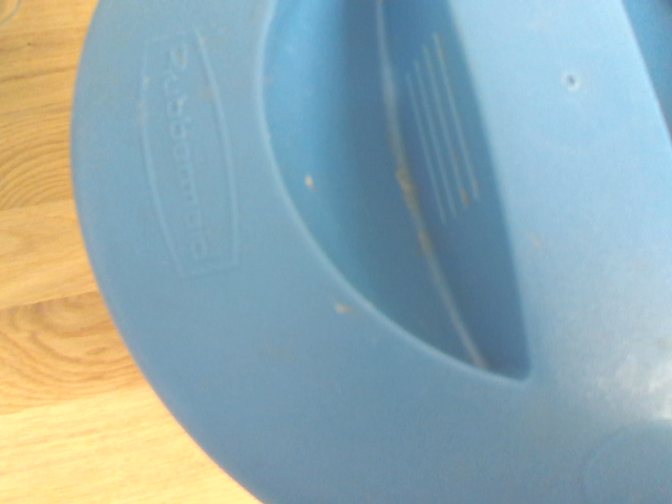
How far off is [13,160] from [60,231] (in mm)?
47

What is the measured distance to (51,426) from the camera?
30.8 cm

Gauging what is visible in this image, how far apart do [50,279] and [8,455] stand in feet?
0.280

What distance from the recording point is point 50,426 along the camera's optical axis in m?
0.308

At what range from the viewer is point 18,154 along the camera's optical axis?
0.339 meters

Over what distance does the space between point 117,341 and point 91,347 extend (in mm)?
12

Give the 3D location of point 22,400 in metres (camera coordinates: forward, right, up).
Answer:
(0.309, -0.152, -0.074)

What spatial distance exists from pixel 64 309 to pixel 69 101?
4.51 inches

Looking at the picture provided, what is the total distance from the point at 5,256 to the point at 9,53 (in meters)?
0.116

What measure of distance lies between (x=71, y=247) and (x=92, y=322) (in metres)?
0.041

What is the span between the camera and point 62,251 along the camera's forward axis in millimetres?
330

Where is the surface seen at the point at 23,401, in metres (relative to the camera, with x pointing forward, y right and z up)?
(0.309, -0.151, -0.075)

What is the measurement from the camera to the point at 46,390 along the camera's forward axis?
31.2cm

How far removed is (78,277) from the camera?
1.077 ft

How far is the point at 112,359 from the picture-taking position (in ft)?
1.051

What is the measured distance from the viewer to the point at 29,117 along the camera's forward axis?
0.346 meters

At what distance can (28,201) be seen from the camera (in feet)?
1.096

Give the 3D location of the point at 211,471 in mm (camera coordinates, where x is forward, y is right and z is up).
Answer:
(314, -61, -110)
